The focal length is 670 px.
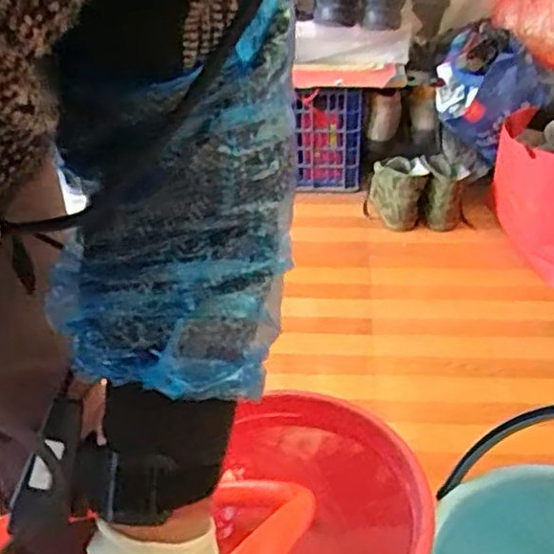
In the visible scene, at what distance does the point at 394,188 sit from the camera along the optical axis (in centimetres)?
150.1

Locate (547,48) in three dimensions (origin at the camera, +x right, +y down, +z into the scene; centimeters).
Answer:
(61.4, -51.7, 150.6)

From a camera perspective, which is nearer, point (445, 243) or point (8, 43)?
point (8, 43)

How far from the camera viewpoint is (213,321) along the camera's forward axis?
0.329m

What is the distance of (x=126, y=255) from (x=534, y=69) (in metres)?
1.405

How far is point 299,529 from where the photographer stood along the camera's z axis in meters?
0.474

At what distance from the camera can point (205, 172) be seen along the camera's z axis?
0.309 m

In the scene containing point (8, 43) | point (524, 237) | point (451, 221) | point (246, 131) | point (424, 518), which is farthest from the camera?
point (451, 221)

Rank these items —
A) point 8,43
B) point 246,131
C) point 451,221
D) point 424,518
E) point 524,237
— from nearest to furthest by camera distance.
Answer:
point 8,43, point 246,131, point 424,518, point 524,237, point 451,221

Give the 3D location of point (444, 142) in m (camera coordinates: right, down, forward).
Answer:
(0.405, -0.324, 1.609)

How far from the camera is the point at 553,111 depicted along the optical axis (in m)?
1.430

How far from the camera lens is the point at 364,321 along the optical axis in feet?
4.234

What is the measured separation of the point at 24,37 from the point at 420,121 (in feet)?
4.975

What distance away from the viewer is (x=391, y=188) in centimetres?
150.8

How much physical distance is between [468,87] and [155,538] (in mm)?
1339

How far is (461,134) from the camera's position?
5.103 feet

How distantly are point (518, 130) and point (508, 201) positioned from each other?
0.514ft

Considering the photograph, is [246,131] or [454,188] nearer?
[246,131]

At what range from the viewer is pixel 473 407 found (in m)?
1.154

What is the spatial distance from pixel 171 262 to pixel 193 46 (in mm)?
102

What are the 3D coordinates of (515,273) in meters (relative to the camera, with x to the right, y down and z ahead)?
(0.533, -0.008, 1.474)

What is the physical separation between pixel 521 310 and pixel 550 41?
0.620 meters

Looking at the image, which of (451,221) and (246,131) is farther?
(451,221)
